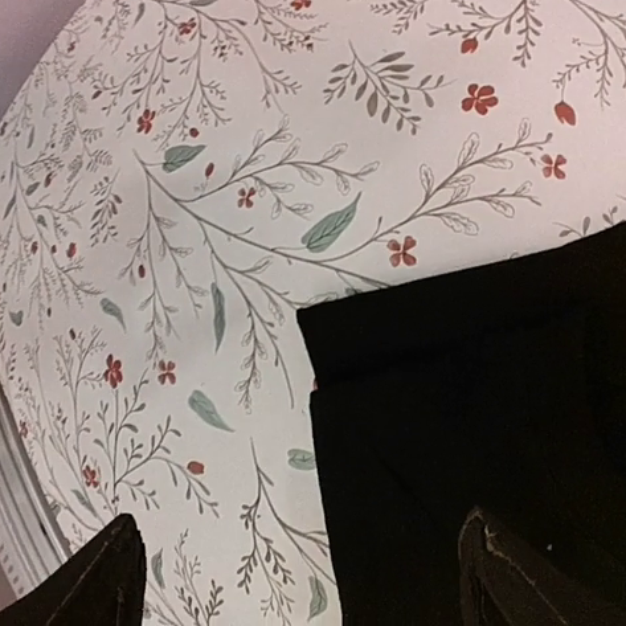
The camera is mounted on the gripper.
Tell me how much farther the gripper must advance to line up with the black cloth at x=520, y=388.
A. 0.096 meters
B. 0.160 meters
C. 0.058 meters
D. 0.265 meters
C.
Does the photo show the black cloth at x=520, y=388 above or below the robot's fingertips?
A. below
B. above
B.
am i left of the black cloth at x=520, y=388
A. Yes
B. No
A.
